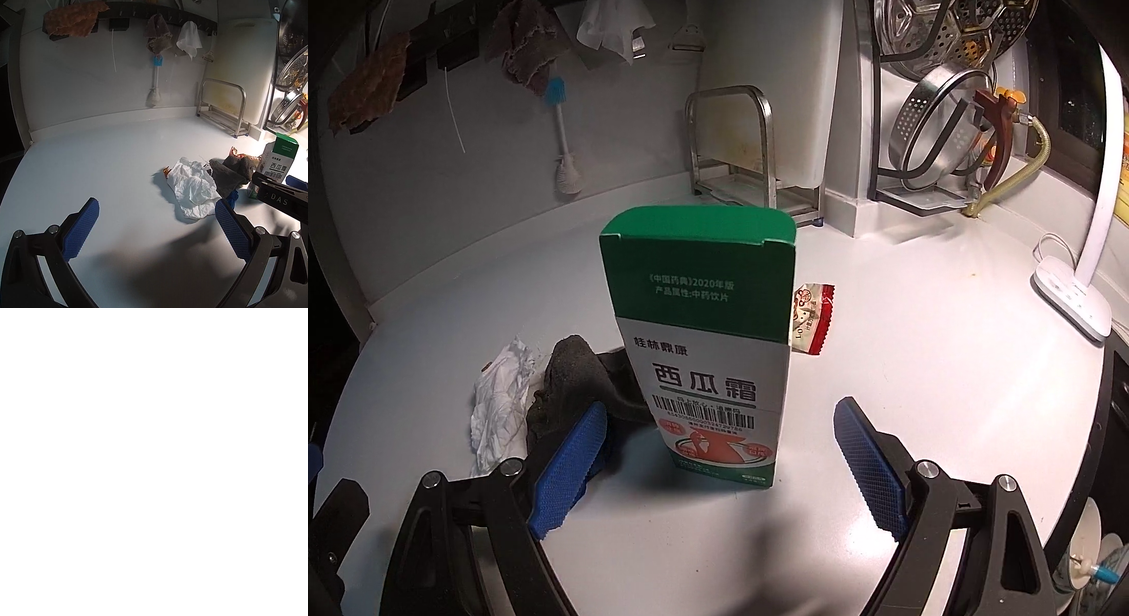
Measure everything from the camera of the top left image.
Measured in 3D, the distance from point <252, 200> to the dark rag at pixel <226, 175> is 0.077 metres.
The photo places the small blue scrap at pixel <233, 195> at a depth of 0.194 metres.
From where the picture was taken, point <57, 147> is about 0.357 metres away.
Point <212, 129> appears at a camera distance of 0.471 metres.
